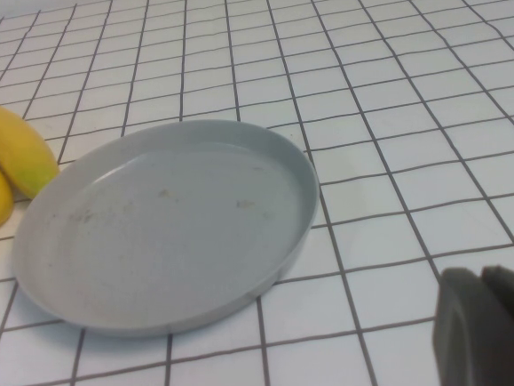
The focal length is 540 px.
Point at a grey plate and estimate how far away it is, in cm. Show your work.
Position in the image: (170, 225)
Endpoints: (13, 273), (318, 186)
Size in the image = sqrt((318 - 13)^2 + (273 - 186)^2) = 317 px
Actual size: about 18.6 cm
Depth = focal length * actual size / size in the image = 540 * 18.6 / 317 = 31.7 cm
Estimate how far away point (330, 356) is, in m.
0.26
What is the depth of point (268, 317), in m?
0.28
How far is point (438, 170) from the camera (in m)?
0.36
